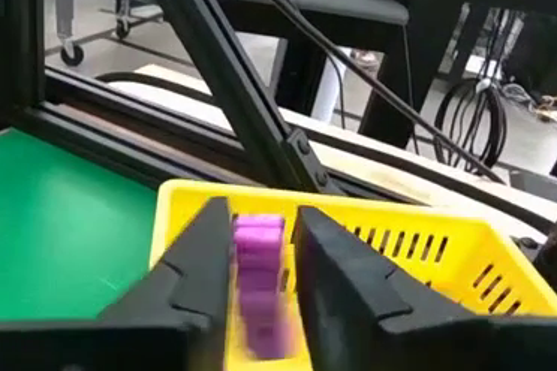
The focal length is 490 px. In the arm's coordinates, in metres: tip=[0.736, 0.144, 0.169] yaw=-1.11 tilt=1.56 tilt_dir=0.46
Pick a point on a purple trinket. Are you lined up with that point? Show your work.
Purple trinket: pixel (256, 265)
Where the gripper would land if it went straight down: (264, 227)
Error right in the picture ≈ 0.000 m
Error up in the picture ≈ -0.005 m
Picture right, in the arm's axes = (cos(yaw), sin(yaw)) = (cos(-1.11), sin(-1.11)) = (0.445, -0.896)
Picture up, in the arm's axes = (-sin(yaw), cos(yaw)) = (0.896, 0.445)
Move = error right × picture right + error up × picture up = 0.000 × (0.445, -0.896) + (-0.005) × (0.896, 0.445) = (-0.004, -0.002) m
New position = tip + move = (0.736, 0.144) + (-0.004, -0.002) = (0.732, 0.142) m
Length of the move = √((-0.004)² + (-0.002)²) = 0.004 m
Lined up (within 0.02 m)? 0.004 < 0.02, so yes
